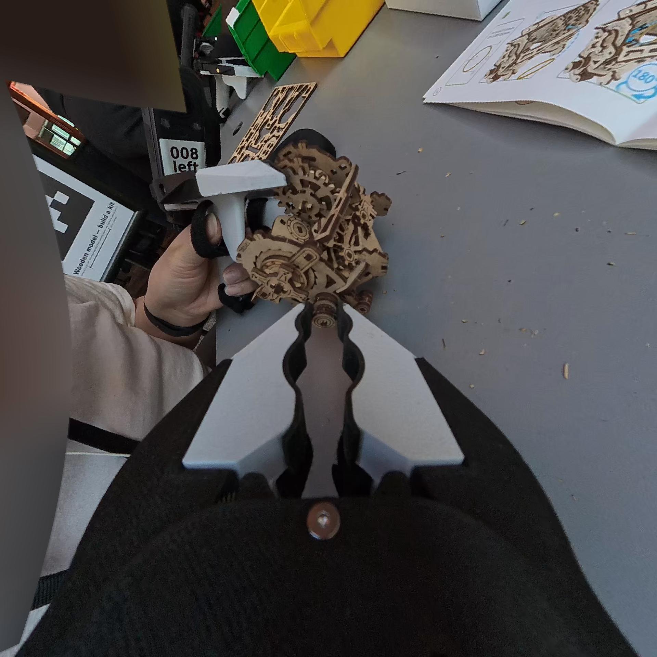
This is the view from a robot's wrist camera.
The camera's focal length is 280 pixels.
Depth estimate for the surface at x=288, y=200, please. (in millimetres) 160 mm.
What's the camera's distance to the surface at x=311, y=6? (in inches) That's 11.9 in.
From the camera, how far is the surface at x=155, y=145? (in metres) Depth: 0.228 m.
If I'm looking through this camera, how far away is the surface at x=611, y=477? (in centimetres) Roughly 9.0 cm.
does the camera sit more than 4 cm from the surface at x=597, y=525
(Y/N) Y
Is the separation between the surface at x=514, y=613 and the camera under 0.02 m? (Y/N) N
